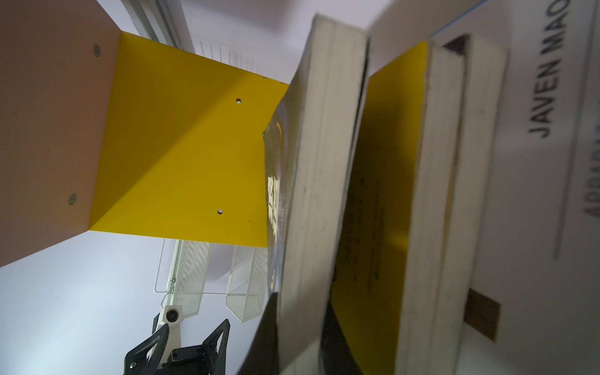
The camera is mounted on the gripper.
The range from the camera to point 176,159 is 0.241 meters.
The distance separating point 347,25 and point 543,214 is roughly 0.078 meters.
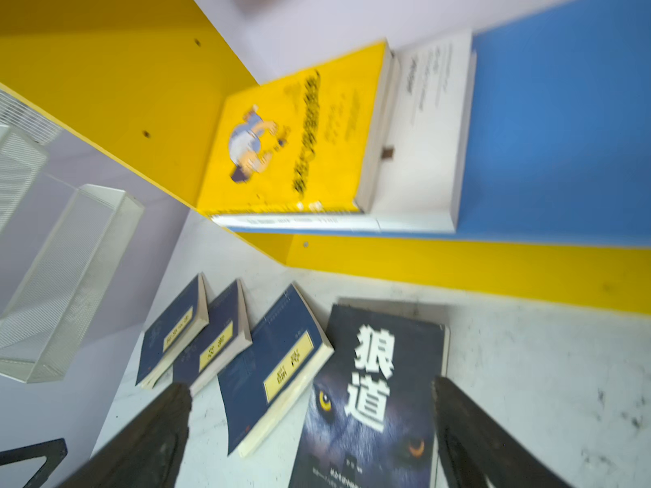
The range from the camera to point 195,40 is 0.305 meters.
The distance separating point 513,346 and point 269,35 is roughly 0.463 meters.
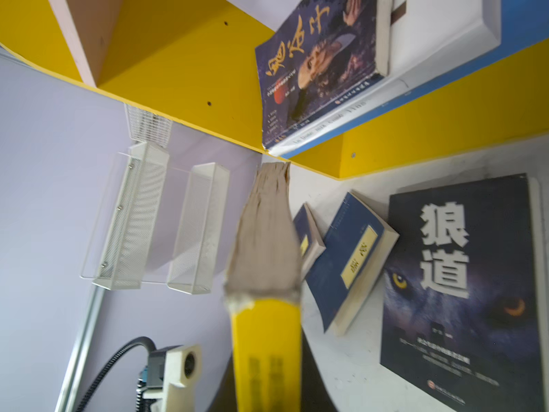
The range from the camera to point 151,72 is 0.290 meters.
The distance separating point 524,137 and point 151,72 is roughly 0.422 meters.
